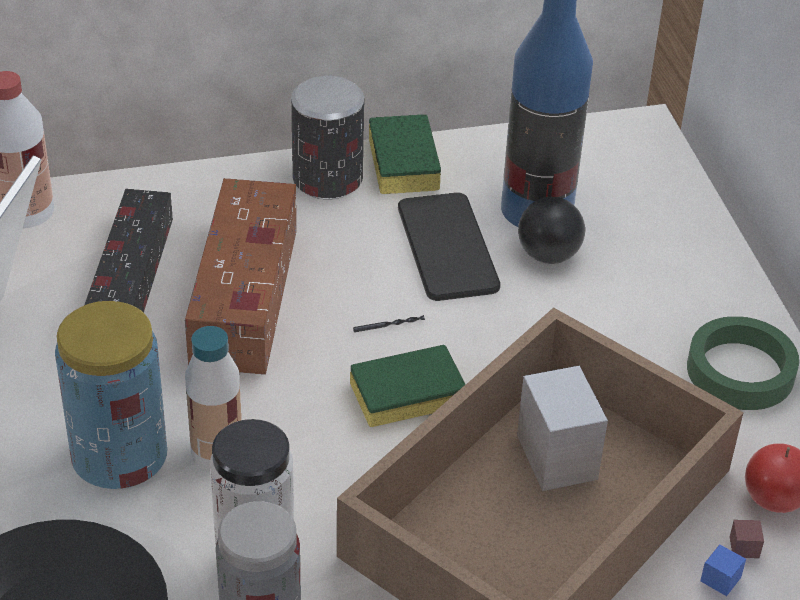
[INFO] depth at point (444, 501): 1.45m
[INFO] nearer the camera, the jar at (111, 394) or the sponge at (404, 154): the jar
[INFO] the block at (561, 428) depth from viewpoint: 1.41m
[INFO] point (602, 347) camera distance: 1.49m
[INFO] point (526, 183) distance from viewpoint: 1.68m
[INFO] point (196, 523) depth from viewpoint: 1.42m
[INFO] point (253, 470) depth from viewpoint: 1.27m
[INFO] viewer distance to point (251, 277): 1.56m
